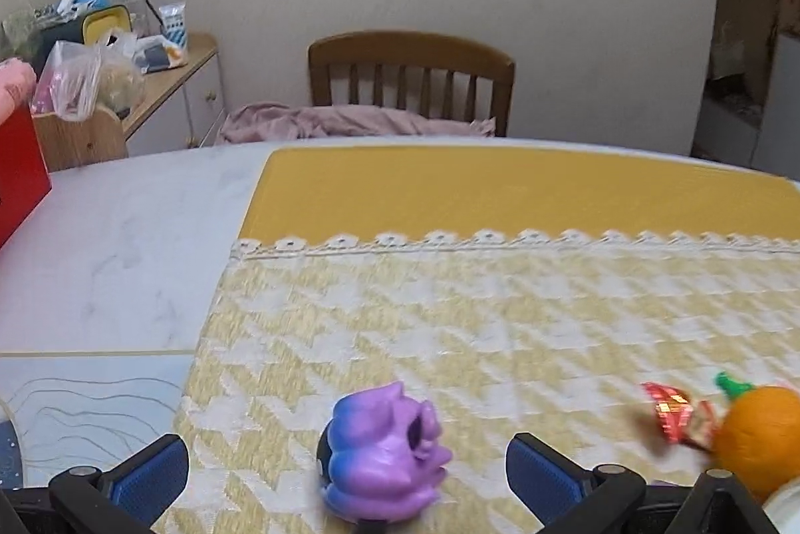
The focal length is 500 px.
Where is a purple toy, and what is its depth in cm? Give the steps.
Location: (380, 454)
Endpoints: (325, 500), (435, 412)
Span in pixels = √((435 - 325)² + (500 - 412)²) = 141 px
Real span ≈ 5.0 cm
Depth = focal length · real span / span in pixels = 500 · 5.0 / 141 = 17.7 cm
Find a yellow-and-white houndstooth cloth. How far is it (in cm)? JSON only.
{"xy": [536, 331], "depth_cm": 26.9}
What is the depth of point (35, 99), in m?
0.448
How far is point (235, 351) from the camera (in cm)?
26.6
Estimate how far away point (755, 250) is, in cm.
33.0
